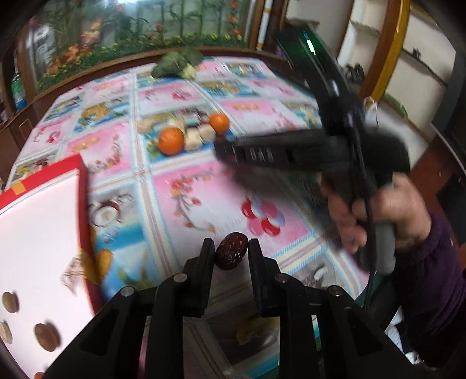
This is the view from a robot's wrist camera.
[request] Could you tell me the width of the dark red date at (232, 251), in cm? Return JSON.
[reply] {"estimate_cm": 1.8}
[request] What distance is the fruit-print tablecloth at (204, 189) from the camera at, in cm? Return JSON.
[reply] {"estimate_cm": 17.9}
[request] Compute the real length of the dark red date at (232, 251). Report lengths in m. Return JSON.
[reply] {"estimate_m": 0.029}
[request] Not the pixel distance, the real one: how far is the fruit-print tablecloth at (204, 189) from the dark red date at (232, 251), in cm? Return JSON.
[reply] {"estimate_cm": 8.2}
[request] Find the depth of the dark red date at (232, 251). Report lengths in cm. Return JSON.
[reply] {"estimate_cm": 11.5}
